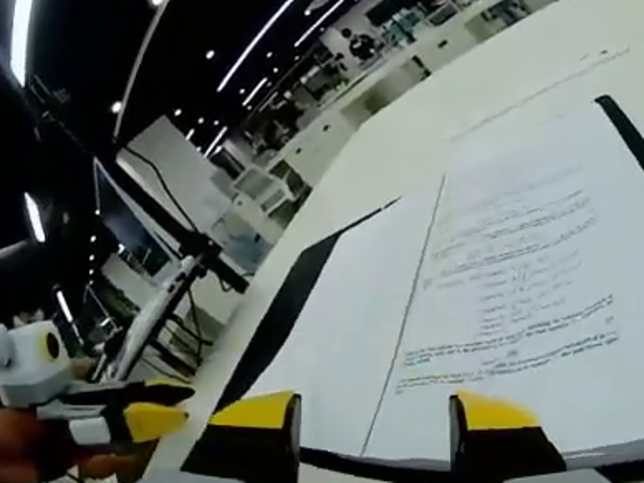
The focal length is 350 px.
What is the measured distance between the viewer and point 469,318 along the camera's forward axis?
193mm

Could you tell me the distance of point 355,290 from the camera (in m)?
0.340

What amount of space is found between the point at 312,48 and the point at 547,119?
19.144 feet

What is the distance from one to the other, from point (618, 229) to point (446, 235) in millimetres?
149

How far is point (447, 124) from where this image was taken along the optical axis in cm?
50.2

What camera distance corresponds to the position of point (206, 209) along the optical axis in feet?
14.477

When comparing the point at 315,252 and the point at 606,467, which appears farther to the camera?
the point at 315,252

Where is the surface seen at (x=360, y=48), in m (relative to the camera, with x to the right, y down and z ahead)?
(0.527, -3.102, 4.998)

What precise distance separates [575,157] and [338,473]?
28.3cm

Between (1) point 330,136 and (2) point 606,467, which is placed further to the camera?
(1) point 330,136

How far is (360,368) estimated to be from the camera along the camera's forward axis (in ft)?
0.793

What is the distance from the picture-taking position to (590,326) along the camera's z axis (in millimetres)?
123

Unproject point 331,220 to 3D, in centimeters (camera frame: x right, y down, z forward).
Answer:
(1.7, -3.5, 59.0)

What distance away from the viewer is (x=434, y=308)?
0.226 metres

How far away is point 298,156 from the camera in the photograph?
2.963m

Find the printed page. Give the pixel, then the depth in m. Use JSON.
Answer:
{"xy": [537, 290], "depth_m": 0.165}

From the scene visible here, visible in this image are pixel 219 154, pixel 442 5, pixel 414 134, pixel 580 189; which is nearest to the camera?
pixel 580 189

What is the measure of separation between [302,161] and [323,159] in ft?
0.725
